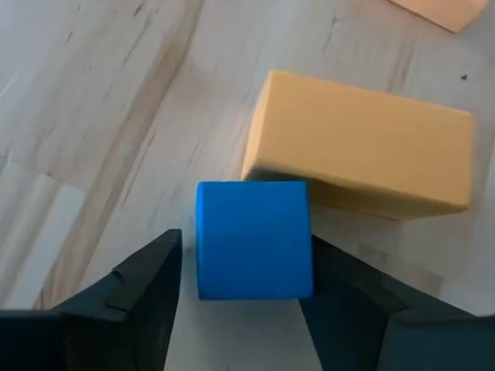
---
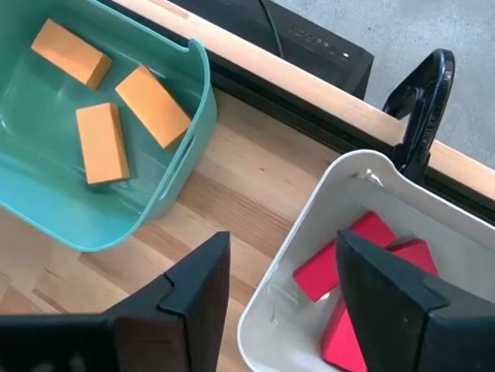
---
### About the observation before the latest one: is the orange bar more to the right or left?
Right.

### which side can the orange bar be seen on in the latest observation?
Left.

